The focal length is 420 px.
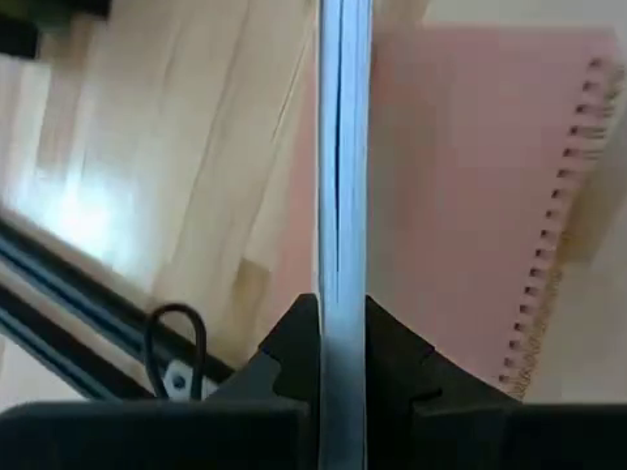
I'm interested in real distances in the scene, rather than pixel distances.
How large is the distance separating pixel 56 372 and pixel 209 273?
153 mm

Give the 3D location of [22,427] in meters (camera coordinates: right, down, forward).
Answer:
(-0.024, 0.016, 0.034)

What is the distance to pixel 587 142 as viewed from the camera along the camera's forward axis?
17.9 centimetres

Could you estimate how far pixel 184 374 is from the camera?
25.5 cm

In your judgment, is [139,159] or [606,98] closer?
[606,98]

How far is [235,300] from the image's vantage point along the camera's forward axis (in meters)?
0.256

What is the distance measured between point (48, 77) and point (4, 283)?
0.568 ft

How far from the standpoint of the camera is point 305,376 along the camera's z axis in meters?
0.065

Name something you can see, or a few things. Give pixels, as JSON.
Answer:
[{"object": "thin pale flat book", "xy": [344, 156]}, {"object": "pink spiral notebook", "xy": [466, 183]}]

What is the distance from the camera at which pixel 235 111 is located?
0.238 m

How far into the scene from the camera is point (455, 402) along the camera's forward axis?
0.058 m

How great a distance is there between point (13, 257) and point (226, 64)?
220mm

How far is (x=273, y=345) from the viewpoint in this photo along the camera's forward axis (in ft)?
0.245

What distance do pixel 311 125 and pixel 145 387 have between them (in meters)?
0.211

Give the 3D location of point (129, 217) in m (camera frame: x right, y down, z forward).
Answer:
(-0.124, -0.012, 0.279)

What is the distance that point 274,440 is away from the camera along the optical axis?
3.5 centimetres

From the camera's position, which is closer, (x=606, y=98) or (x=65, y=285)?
(x=606, y=98)

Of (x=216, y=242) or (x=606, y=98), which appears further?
(x=216, y=242)
